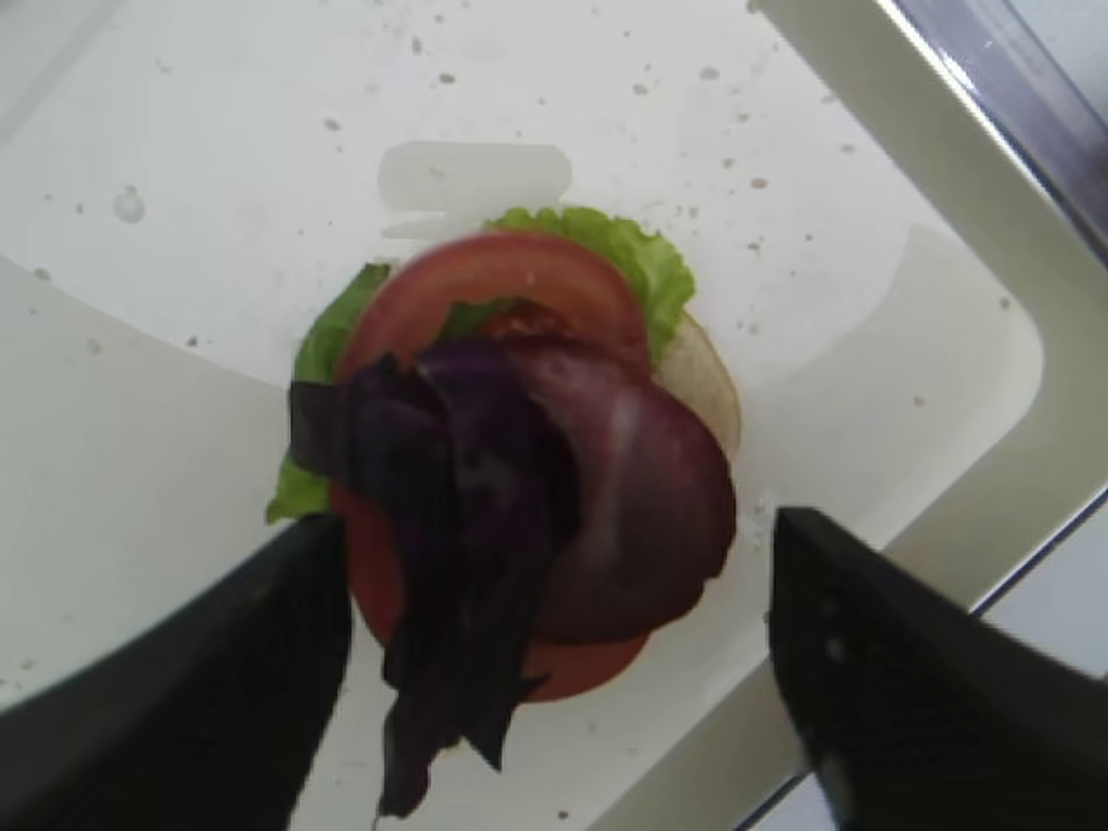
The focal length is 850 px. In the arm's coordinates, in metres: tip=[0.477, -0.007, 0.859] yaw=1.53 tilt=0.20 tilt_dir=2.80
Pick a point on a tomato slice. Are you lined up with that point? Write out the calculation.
Tomato slice: at (490, 291)
Spot straight below the gripper: (555, 529)
Error right in the picture ≈ -0.011 m
Error up in the picture ≈ 0.038 m
Picture right, in the arm's axes = (cos(yaw), sin(yaw)) = (cos(1.53), sin(1.53)) = (0.041, 0.999)
Picture up, in the arm's axes = (-sin(yaw), cos(yaw)) = (-0.999, 0.041)
Move = error right × picture right + error up × picture up = -0.011 × (0.041, 0.999) + 0.038 × (-0.999, 0.041) = (-0.038, -0.009) m
New position = tip + move = (0.477, -0.007) + (-0.038, -0.009) = (0.439, -0.016) m
Length of the move = √((-0.038)² + (-0.009)²) = 0.039 m
Lined up (within 0.02 m)? 0.039 ≥ 0.02, so no
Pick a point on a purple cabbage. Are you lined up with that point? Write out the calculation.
Purple cabbage: at (521, 501)
Spot straight below the gripper: (555, 529)
Error right in the picture ≈ -0.006 m
Error up in the picture ≈ 0.006 m
Picture right, in the arm's axes = (cos(yaw), sin(yaw)) = (cos(1.53), sin(1.53)) = (0.041, 0.999)
Picture up, in the arm's axes = (-sin(yaw), cos(yaw)) = (-0.999, 0.041)
Move = error right × picture right + error up × picture up = -0.006 × (0.041, 0.999) + 0.006 × (-0.999, 0.041) = (-0.006, -0.006) m
New position = tip + move = (0.477, -0.007) + (-0.006, -0.006) = (0.471, -0.013) m
Length of the move = √((-0.006)² + (-0.006)²) = 0.008 m
Lined up (within 0.02 m)? 0.008 < 0.02, so yes
